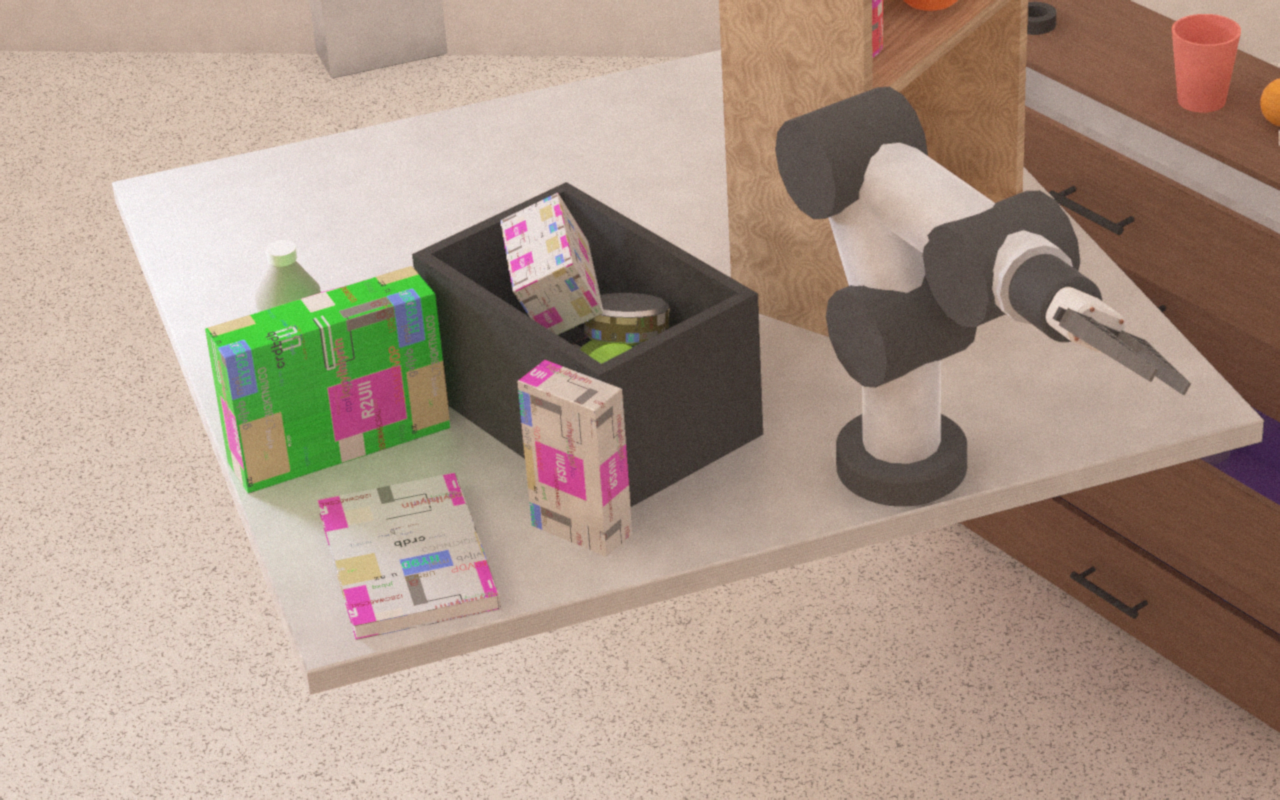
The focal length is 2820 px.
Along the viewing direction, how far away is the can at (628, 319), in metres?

2.79 m.

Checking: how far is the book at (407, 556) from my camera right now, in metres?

2.69 m.

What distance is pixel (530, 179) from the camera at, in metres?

3.29 m.

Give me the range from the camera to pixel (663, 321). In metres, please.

2.81 m.

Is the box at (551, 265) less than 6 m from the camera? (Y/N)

Y.

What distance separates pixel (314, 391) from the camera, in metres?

2.79 m.

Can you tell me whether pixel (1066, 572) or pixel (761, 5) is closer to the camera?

Pixel (761, 5).

